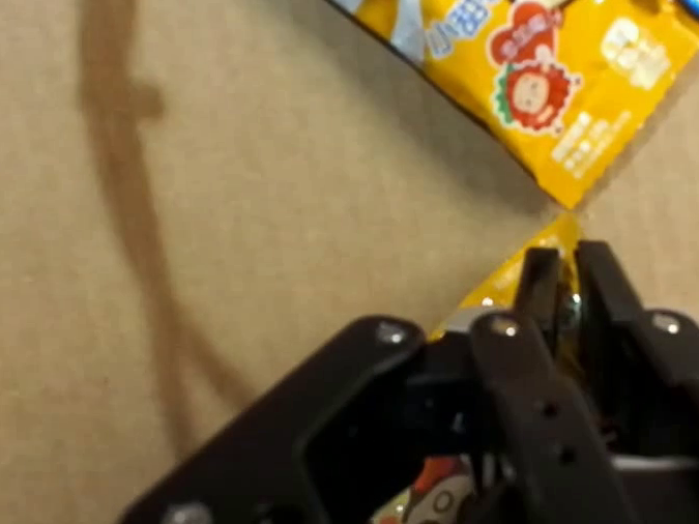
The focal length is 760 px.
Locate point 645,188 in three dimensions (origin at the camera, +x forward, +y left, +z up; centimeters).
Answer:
(16.7, -6.8, 1.7)

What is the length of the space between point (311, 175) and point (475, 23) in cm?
5.0

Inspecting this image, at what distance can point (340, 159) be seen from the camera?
17.1 cm

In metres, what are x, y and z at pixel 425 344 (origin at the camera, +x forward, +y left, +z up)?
(0.121, -0.012, -0.013)

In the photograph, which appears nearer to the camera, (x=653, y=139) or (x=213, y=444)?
(x=213, y=444)

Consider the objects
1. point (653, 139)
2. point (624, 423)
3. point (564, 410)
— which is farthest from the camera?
point (653, 139)

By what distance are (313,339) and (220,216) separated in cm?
3.5

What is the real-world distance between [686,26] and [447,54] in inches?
2.03

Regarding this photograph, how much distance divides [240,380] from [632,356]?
0.291 ft

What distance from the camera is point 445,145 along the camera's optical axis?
16.9 centimetres

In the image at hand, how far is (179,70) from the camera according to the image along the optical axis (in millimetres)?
172

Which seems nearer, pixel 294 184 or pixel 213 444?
pixel 213 444

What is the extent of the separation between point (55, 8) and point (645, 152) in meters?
0.14

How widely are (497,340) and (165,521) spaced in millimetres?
59

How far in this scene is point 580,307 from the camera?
0.521 ft

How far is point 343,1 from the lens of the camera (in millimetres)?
158

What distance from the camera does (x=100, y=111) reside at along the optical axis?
174 mm

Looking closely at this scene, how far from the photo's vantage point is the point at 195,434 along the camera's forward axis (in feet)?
0.59

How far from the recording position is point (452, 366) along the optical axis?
0.12 meters

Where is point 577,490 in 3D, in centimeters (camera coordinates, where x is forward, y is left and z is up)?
(8.1, -2.5, -2.5)

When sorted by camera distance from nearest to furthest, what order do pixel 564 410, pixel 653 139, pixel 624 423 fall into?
pixel 564 410 < pixel 624 423 < pixel 653 139

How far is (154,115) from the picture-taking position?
0.17 metres

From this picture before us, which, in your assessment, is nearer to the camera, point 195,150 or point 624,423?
point 624,423
